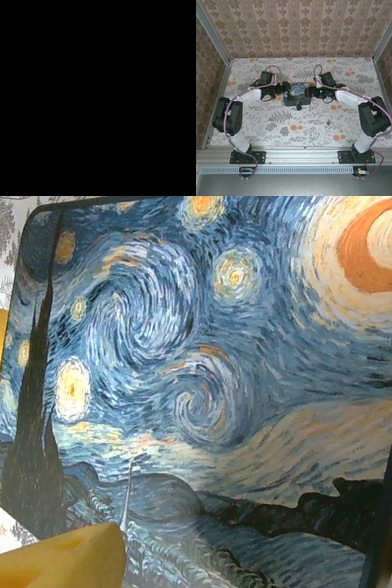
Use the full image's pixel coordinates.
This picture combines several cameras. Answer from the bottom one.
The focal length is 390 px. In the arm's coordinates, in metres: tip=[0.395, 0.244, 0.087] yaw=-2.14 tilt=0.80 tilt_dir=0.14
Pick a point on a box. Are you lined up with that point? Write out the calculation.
Box: pixel (233, 353)
Where the gripper would land if it went straight down: (259, 538)
Offset right in the picture ≈ -0.004 m
Offset up in the picture ≈ 0.045 m
Picture right, in the arm's axes = (cos(yaw), sin(yaw)) = (cos(-2.14), sin(-2.14)) = (-0.539, -0.842)
Picture up, in the arm's axes = (-sin(yaw), cos(yaw)) = (0.842, -0.539)
Move = offset right · picture right + offset up · picture up = -0.004 · (-0.539, -0.842) + 0.045 · (0.842, -0.539) = (0.040, -0.021) m
Goal = tip + move = (0.395, 0.244) + (0.040, -0.021) = (0.435, 0.223) m
Distance to move = √(0.040² + (-0.021)²) = 0.045 m
Lined up (within 0.02 m)? 0.045 ≥ 0.02, so no
